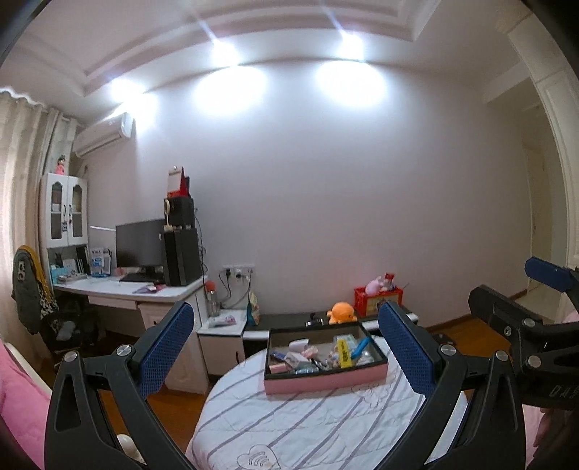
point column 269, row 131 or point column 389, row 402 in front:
point column 389, row 402
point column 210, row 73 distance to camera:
1.58 m
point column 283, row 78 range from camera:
1.56 m
